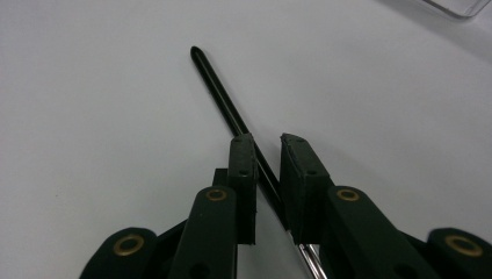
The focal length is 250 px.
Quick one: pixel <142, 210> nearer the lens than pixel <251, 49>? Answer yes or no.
Yes

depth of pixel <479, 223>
10.1 centimetres

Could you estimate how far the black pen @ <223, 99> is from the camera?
12.4 centimetres

